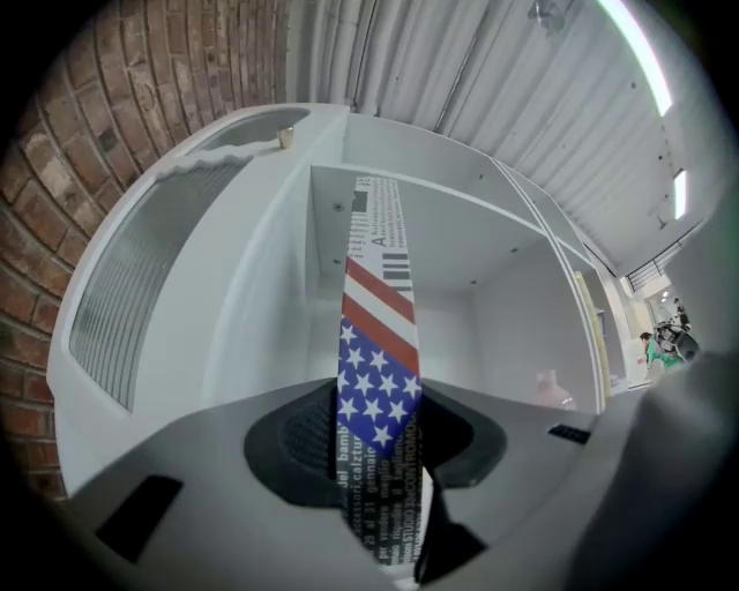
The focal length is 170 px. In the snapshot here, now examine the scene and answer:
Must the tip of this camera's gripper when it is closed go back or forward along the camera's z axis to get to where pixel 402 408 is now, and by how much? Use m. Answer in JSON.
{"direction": "back", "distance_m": 0.032}

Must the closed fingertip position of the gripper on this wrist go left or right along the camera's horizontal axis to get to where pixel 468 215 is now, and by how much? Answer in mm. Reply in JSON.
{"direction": "right", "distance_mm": 128}

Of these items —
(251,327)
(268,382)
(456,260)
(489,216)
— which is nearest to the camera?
(251,327)

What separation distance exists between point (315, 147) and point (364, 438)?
0.265 metres

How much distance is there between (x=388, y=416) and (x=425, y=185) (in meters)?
0.227

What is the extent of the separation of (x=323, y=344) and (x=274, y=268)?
8.63 inches

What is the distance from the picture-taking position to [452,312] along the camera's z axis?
0.398m

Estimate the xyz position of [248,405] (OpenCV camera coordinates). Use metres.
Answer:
(-0.055, 0.050, 0.061)

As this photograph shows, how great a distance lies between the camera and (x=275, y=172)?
123mm

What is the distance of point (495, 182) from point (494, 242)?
23.4 centimetres

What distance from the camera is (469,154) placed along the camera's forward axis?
36.0 centimetres

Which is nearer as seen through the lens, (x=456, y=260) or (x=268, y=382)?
(x=268, y=382)

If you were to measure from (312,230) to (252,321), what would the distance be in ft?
0.561

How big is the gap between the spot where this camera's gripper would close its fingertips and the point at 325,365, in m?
0.222

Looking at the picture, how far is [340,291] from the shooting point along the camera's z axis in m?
0.361

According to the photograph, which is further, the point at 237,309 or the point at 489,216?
the point at 489,216

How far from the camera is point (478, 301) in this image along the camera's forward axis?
396 millimetres

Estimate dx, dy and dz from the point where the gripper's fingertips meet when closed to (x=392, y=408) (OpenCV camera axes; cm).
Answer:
(0.2, 0.4, -3.2)

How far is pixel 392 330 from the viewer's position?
0.095 m

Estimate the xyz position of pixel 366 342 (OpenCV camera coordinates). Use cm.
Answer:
(-0.2, 2.6, 9.2)

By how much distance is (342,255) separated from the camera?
12.27 inches

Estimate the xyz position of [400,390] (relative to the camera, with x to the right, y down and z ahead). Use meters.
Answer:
(0.015, 0.050, 0.082)

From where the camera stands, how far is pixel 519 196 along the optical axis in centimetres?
27.5

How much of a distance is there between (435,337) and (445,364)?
0.061 meters

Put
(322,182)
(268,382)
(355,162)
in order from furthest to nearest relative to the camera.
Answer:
(355,162)
(322,182)
(268,382)

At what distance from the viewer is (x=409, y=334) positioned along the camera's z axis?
3.70 inches

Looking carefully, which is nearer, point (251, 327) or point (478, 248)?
point (251, 327)
